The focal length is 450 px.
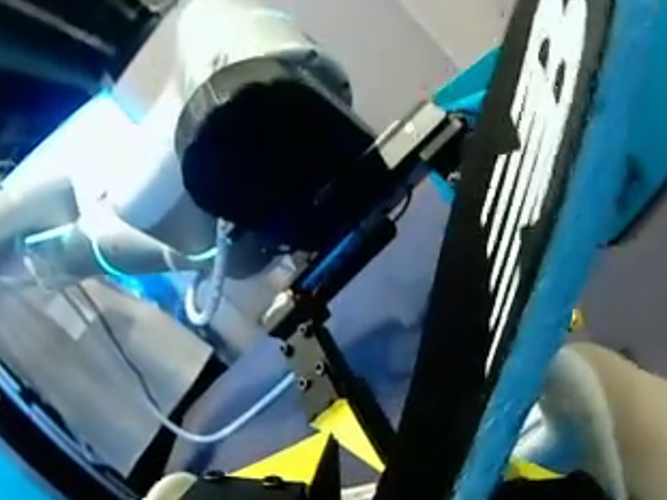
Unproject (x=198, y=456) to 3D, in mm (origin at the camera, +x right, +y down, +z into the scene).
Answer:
(-217, 311, 625)

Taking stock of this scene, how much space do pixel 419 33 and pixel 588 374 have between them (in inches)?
69.85

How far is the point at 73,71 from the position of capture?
5192mm

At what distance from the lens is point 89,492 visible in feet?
7.104

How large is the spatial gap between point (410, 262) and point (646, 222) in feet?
1.122

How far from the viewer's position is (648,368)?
0.187 m

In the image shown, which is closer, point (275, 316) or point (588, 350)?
point (588, 350)

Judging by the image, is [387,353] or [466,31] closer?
[387,353]

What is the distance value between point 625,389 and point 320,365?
0.459ft

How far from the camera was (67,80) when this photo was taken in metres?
5.196

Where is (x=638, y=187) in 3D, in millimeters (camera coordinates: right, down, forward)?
(224, -50, 280)

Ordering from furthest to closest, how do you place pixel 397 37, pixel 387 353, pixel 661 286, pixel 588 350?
pixel 397 37
pixel 387 353
pixel 661 286
pixel 588 350

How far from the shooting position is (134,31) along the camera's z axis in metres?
5.351

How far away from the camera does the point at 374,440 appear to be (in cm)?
16.5

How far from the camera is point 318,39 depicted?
1.672 m

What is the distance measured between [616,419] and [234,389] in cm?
74.9

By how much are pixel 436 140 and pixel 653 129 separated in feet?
0.742

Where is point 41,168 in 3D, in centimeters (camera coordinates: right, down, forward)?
(-121.8, -34.2, 156.9)

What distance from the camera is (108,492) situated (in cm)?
227.3

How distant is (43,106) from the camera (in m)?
5.157

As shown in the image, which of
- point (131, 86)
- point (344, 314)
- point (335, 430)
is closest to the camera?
point (335, 430)

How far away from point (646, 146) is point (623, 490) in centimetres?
30.0

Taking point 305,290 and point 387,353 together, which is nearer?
point 305,290
